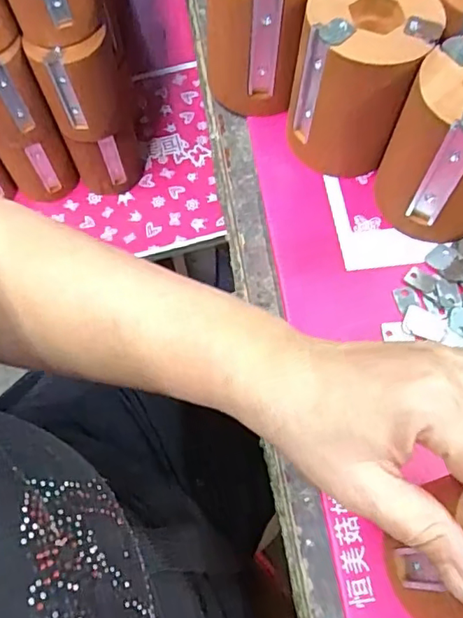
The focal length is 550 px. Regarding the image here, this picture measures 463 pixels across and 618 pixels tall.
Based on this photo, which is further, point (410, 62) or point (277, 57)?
point (277, 57)

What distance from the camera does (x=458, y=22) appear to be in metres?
0.333

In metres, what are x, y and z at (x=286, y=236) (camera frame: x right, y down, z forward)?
(0.037, -0.049, 0.376)

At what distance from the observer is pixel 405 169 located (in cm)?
36.0

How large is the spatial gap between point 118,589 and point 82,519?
1.00 inches

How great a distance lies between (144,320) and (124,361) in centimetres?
2.0

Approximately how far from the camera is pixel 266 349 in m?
0.227

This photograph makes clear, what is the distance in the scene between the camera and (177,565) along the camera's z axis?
0.864 ft

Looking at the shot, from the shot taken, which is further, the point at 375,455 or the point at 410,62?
the point at 410,62

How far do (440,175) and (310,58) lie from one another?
0.109 meters

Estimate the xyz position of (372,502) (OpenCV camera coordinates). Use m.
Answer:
(0.051, 0.071, 0.203)

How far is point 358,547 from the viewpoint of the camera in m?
0.300

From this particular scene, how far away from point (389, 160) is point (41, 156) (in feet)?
1.327

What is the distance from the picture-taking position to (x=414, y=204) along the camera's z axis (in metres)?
0.363

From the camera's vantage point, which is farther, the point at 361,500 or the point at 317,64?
the point at 317,64

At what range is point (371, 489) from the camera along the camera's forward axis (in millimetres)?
202

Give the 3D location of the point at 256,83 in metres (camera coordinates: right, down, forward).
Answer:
(0.018, -0.163, 0.406)

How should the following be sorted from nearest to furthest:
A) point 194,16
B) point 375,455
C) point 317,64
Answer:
point 375,455
point 317,64
point 194,16

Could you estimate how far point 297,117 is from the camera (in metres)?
0.390

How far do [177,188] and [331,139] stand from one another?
1.110 feet

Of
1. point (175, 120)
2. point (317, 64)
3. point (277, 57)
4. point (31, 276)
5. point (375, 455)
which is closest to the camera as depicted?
point (375, 455)

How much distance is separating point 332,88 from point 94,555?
0.974 feet

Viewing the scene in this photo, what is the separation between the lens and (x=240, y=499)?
1.579ft
